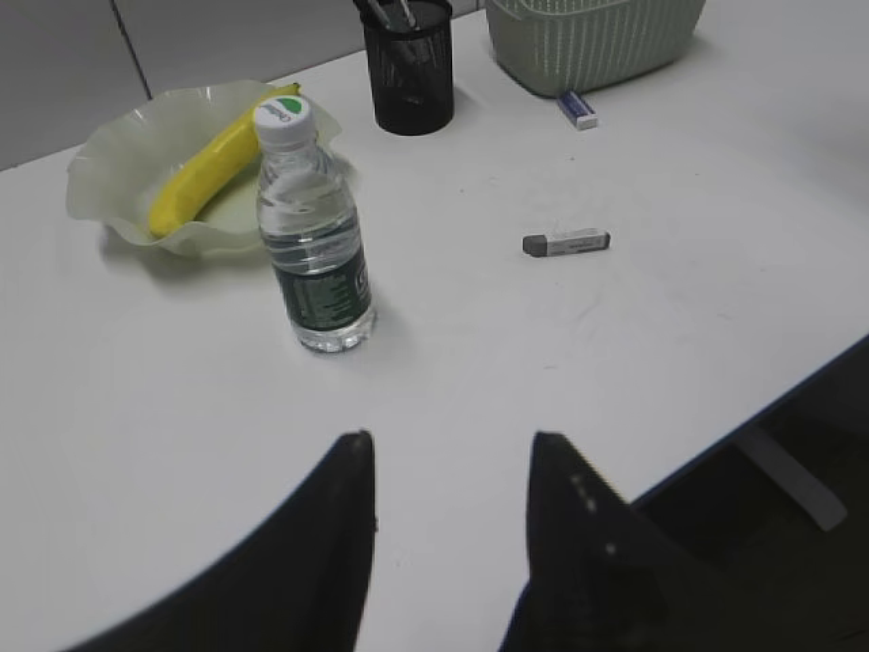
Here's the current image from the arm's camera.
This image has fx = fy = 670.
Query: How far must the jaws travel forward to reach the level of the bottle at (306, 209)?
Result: 26.2 centimeters
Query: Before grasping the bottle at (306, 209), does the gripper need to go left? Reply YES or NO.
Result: YES
